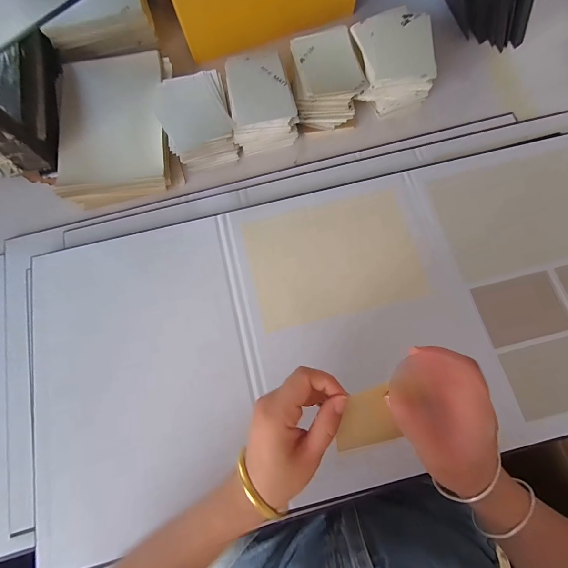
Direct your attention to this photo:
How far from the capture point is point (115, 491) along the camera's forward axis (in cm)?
40.4

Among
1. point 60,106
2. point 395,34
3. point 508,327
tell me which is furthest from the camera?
point 508,327

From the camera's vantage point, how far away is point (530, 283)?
1.620 feet

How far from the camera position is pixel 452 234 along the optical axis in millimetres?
571

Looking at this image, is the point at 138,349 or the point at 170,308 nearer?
the point at 138,349

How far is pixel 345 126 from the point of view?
472mm

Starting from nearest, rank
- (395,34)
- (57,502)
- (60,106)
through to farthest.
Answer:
(57,502) → (395,34) → (60,106)

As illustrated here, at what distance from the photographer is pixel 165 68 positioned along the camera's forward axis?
1.562ft

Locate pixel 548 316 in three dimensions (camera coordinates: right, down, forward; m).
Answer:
(0.440, 0.054, 0.482)

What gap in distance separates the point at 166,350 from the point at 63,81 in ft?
1.59

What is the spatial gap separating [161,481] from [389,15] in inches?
30.83

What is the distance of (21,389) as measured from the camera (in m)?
0.39

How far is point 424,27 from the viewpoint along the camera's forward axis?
403 millimetres

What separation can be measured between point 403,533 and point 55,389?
466mm

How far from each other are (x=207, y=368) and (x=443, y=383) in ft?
1.57

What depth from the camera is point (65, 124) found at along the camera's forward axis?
1.506ft

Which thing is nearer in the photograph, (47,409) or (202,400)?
(47,409)

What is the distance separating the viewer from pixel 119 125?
1.484ft

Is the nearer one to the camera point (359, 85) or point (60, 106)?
point (359, 85)

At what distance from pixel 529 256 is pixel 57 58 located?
860 mm

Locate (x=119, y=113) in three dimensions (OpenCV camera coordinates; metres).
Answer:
(-0.260, -0.270, 0.457)

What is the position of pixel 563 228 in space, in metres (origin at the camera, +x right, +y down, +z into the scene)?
(0.424, -0.084, 0.439)

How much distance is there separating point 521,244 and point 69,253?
2.358 feet
